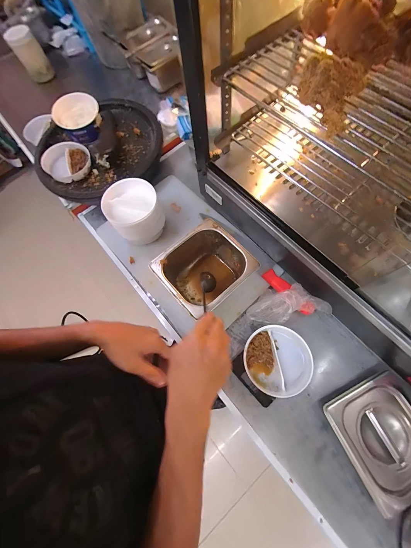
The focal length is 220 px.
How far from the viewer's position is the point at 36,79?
87.6 centimetres

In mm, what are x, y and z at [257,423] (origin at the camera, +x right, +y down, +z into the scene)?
(101, 290, 431)

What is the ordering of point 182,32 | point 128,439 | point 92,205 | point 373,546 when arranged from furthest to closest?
point 92,205, point 373,546, point 182,32, point 128,439

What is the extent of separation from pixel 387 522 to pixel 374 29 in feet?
2.486

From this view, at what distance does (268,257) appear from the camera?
55.6cm

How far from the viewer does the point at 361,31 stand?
12.63 inches

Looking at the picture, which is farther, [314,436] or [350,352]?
[350,352]

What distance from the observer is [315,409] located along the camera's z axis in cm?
43.6

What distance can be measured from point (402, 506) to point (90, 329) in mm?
581

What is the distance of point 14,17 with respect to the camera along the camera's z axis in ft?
2.814

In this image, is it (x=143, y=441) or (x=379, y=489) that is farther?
(x=379, y=489)

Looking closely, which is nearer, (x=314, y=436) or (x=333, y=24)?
(x=333, y=24)

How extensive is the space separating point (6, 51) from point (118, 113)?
2.195 ft

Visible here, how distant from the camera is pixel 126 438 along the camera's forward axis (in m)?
0.273

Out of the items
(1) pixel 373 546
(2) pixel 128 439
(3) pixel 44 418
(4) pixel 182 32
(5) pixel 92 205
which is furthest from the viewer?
(5) pixel 92 205

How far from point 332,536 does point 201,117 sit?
2.495 ft

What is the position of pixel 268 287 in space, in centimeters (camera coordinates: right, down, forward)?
(15.2, 3.3, 53.4)

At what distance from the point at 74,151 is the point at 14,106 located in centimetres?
45.6

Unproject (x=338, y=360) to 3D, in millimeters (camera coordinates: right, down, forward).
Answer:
(283, 184, 473)

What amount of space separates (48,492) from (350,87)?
1.763 feet

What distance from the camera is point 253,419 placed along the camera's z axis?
17.10 inches

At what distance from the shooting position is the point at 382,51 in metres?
0.321

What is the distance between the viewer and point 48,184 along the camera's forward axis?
1.969 feet
